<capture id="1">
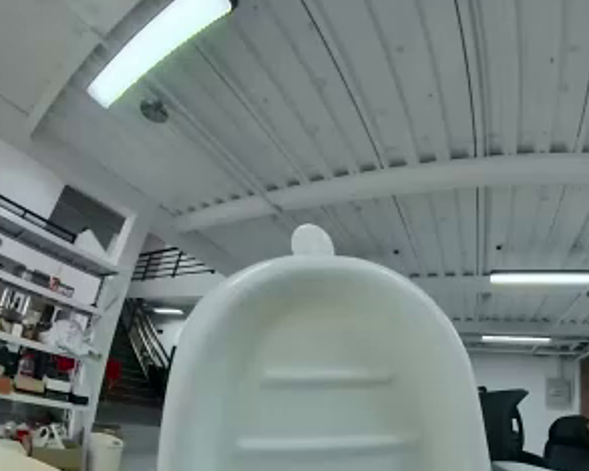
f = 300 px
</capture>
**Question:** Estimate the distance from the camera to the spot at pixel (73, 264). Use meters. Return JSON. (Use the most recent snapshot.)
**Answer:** {"value_m": 2.77}

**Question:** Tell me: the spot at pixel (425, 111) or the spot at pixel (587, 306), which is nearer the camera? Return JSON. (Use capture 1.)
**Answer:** {"value": "spot at pixel (425, 111)"}

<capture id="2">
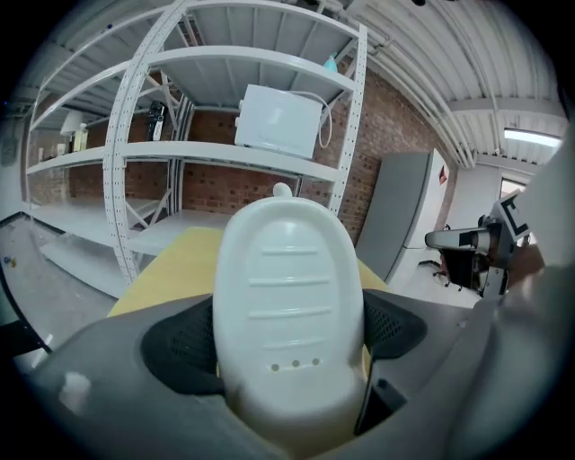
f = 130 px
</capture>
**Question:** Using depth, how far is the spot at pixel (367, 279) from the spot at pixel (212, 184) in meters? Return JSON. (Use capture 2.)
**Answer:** {"value_m": 1.15}

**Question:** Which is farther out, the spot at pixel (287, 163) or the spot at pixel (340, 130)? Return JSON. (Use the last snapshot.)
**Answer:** {"value": "spot at pixel (340, 130)"}

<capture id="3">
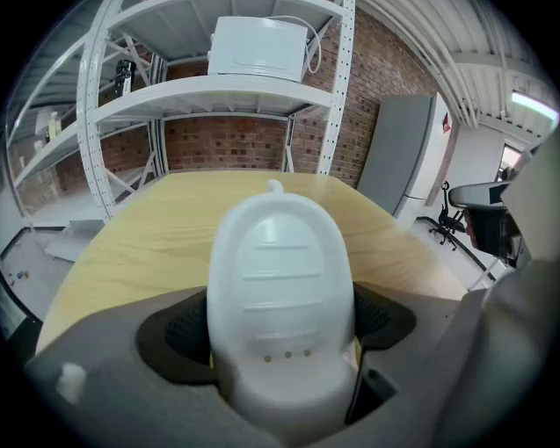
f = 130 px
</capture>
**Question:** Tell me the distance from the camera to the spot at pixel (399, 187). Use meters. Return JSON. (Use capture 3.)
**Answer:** {"value_m": 0.83}

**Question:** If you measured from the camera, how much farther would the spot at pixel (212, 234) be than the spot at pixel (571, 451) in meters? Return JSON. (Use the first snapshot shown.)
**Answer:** {"value_m": 3.03}

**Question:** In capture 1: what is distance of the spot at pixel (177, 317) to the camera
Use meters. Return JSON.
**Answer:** {"value_m": 6.50}

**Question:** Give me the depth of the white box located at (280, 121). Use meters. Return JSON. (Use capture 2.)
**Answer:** {"value_m": 0.41}

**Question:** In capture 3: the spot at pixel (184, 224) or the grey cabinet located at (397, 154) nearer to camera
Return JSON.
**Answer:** {"value": "spot at pixel (184, 224)"}

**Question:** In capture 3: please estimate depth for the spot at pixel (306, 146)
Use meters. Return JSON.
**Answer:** {"value_m": 1.00}

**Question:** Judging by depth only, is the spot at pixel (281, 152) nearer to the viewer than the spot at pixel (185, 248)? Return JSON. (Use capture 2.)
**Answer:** {"value": false}

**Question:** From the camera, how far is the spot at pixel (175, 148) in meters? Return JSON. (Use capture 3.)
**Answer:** {"value_m": 0.76}

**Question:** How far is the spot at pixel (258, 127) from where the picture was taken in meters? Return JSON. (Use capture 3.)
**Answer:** {"value_m": 0.84}

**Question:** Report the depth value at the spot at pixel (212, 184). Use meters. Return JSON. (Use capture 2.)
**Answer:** {"value_m": 0.97}

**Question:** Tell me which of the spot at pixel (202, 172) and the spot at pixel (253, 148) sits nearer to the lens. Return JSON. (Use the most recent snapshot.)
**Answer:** {"value": "spot at pixel (202, 172)"}

